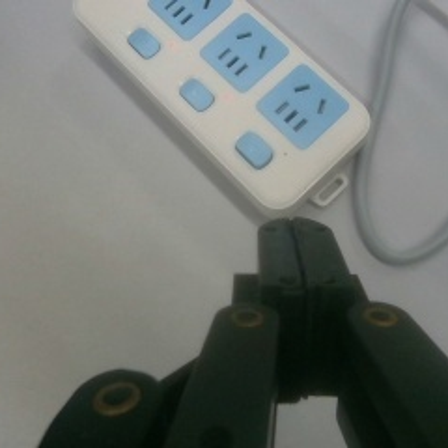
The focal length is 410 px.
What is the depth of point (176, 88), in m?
0.206
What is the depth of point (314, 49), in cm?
23.7
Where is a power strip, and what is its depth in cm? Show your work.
Location: (271, 116)
Endpoints: (180, 124), (276, 28)
Size in the image = √((276 - 180)² + (124 - 28)²) = 136 px
Real size ≈ 7.1 cm
Depth = focal length · real size / size in the image = 410 · 7.1 / 136 = 21.4 cm
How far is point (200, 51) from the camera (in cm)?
20.9
